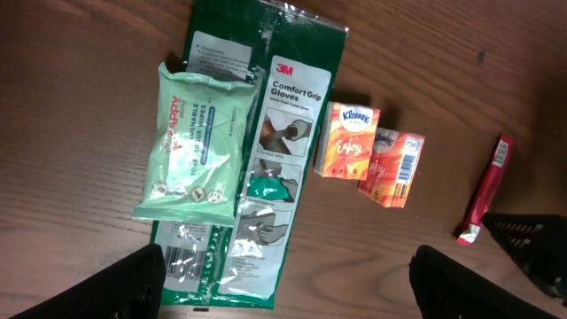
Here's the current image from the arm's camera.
Is the pixel column number of the red packet at (x=500, y=155) lower than that of the image's centre column?
no

If two balls were rolled at equal speed straight from the camera, one to the green glove pack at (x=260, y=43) and one to the red packet at (x=500, y=155), which object would be hit first, the red packet at (x=500, y=155) or the green glove pack?
the green glove pack

To make the red packet at (x=500, y=155) bump the barcode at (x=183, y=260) by a sideways shove, should the shove go leftward or rightward, as the camera sees it?
leftward

In a depth visualization where nearer surfaces are drawn brighter, which would appear darker, the red packet at (x=500, y=155) or the green glove pack?
the red packet

Tapping the barcode on its left edge sends it which way, away from the centre or toward the centre of the image?
toward the centre

